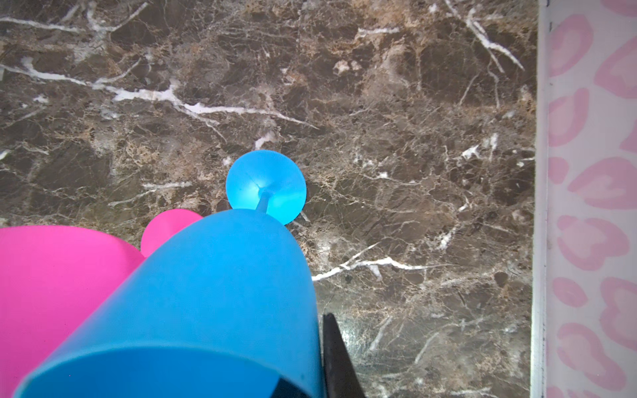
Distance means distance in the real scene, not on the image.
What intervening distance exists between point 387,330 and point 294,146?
0.211 meters

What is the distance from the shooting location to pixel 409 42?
0.227m

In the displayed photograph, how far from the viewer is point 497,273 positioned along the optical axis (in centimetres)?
24.7

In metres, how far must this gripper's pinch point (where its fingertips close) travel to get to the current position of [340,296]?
0.153

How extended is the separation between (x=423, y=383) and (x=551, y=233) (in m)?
0.252

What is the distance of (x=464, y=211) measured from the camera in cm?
24.0

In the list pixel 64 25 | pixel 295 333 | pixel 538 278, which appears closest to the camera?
pixel 295 333

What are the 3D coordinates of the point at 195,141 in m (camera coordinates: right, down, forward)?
(-0.120, -0.055, 0.220)

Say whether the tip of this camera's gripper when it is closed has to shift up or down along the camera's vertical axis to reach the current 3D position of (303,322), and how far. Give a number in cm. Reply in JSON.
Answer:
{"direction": "up", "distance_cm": 1.7}

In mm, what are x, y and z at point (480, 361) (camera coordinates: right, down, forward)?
(187, 172, 252)

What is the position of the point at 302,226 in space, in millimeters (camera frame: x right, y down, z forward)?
(-14, 26, 231)

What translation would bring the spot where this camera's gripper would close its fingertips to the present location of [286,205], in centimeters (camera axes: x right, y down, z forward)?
(-2.7, -4.6, 11.5)

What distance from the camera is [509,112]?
0.237m

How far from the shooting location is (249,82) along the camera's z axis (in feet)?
0.721

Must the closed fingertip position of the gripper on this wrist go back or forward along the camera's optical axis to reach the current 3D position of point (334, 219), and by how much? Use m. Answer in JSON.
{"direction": "forward", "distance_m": 0.138}

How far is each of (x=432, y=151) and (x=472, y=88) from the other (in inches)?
2.95

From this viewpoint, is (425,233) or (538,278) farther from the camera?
(538,278)

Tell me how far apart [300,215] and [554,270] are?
1.151 ft

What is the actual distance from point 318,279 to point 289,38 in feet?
0.756

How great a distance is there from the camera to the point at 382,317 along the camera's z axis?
242 millimetres

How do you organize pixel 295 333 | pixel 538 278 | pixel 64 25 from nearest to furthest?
1. pixel 295 333
2. pixel 64 25
3. pixel 538 278

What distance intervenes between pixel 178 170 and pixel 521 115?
0.361m

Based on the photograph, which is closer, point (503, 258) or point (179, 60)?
point (179, 60)

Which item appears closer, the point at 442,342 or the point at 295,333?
the point at 295,333

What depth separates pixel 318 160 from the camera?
0.228m

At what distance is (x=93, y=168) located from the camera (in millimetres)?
216

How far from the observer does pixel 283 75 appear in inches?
8.72
